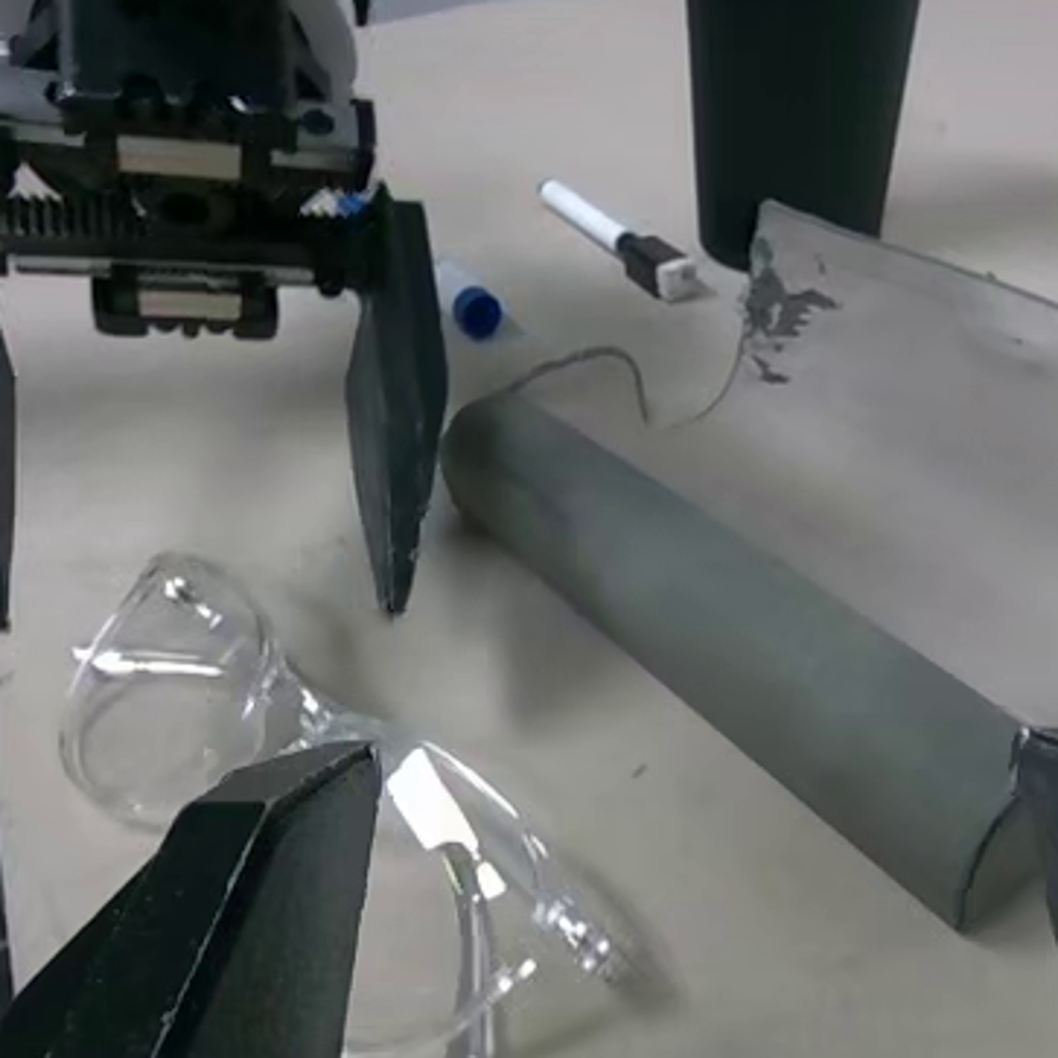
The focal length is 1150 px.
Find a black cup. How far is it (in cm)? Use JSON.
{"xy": [797, 36], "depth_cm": 31.8}
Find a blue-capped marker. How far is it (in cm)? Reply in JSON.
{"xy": [467, 298], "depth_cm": 33.9}
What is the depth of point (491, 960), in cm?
17.2
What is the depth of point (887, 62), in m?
0.330
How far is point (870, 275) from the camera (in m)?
0.250
